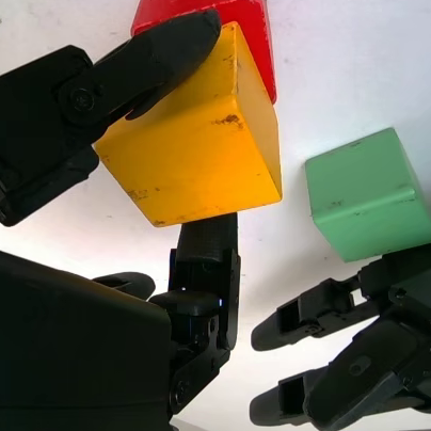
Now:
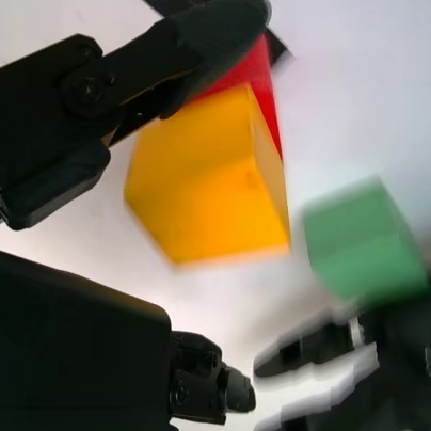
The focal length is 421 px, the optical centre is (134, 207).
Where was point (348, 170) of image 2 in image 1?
[355, 115]
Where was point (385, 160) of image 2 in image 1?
[397, 103]
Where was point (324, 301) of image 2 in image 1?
[328, 265]
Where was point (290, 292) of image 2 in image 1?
[292, 256]
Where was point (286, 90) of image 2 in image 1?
[282, 16]
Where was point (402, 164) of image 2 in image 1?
[417, 108]
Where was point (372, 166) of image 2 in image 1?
[383, 111]
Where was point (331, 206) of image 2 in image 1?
[335, 157]
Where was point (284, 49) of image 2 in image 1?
out of view
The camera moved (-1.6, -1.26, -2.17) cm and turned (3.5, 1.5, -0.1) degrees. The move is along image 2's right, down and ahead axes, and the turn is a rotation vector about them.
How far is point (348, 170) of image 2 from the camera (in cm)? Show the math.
Match in image 1: (355, 115)
Lens distortion: small
Corrected for the turn = (355, 115) rotated by (-3.5, -1.5, 0.1) degrees = (339, 143)
Parallax in y = 143 - 170 = -27 px
Pixels from centre = 143 - 207 = -64 px
Depth = (focal length * move down - pixels from centre * move ahead) / parallax = (421 * (-1.26) - (-64) * (-2.17)) / (-27) = (-530.46 - 138.88) / (-27) = -669.34 / (-27) = 24.8 cm
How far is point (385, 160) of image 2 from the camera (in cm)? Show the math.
Match in image 1: (397, 103)
Lens distortion: small
Corrected for the turn = (397, 103) rotated by (-3.5, -1.5, 0.1) degrees = (379, 132)
Parallax in y = 132 - 160 = -28 px
Pixels from centre = 132 - 207 = -75 px
Depth = (focal length * move down - pixels from centre * move ahead) / parallax = (421 * (-1.26) - (-75) * (-2.17)) / (-28) = (-530.46 - 162.75) / (-28) = -693.21 / (-28) = 24.8 cm
